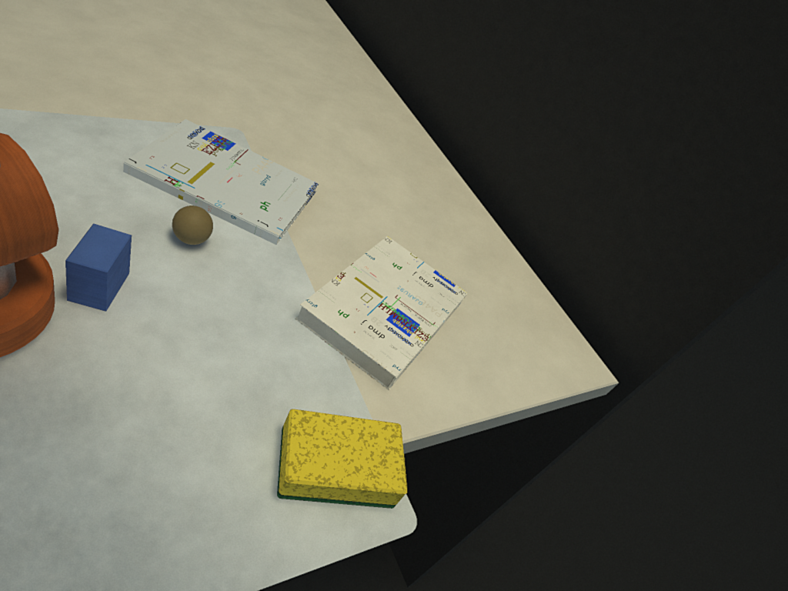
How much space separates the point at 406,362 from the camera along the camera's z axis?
1.793ft

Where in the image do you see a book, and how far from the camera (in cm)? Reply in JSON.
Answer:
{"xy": [223, 179], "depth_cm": 65.0}

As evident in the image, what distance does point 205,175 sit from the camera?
2.111 ft

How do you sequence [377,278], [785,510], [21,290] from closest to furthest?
[21,290] < [377,278] < [785,510]

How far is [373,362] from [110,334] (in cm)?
23.3

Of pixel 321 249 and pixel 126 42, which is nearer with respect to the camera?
pixel 321 249

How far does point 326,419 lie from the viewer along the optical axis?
1.509 feet

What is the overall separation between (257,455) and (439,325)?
0.239 meters

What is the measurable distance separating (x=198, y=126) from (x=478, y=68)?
0.447 metres

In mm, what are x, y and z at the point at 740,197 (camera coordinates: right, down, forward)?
(360, -102, 580)

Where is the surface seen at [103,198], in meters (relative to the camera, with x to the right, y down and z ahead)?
(-0.302, -0.101, 0.580)

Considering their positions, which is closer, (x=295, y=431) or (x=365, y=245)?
(x=295, y=431)

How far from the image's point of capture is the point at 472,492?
0.995 m

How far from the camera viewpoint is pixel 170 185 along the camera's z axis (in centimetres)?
61.3

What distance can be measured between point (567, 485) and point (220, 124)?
4.340 feet

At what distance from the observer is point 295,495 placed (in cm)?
42.9

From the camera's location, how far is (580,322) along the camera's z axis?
0.764 m

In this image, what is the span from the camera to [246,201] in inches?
25.16
